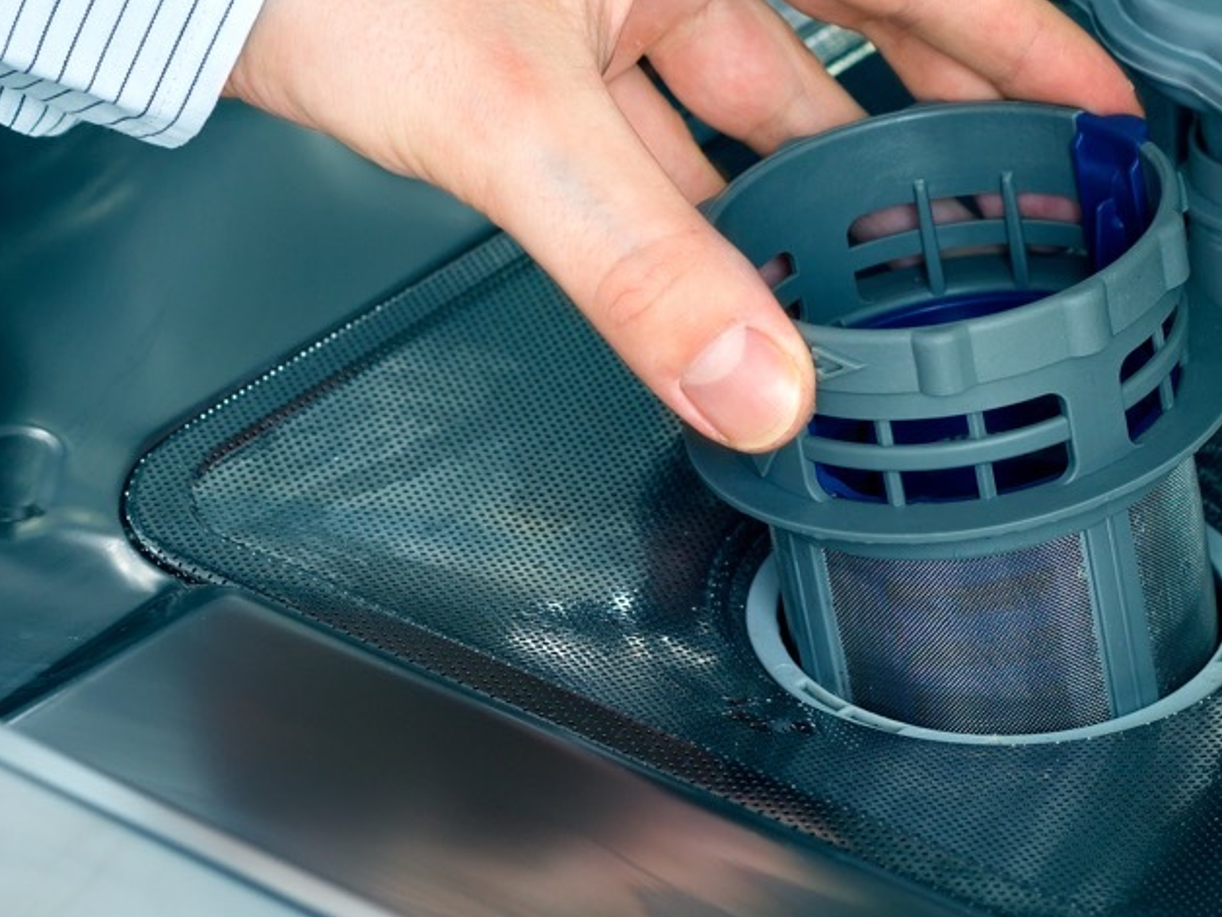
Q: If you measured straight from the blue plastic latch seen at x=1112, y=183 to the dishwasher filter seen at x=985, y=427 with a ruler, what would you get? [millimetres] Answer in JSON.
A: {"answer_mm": 48}
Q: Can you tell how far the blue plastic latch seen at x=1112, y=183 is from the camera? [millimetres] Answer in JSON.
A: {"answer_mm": 563}
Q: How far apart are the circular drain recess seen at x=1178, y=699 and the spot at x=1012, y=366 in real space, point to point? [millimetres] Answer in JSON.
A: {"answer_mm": 78}
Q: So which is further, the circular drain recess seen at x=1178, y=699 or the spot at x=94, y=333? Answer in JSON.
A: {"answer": "spot at x=94, y=333"}
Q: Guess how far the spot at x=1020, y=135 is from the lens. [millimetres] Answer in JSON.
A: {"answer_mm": 576}
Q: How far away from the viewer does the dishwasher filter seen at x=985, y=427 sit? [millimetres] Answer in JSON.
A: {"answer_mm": 537}
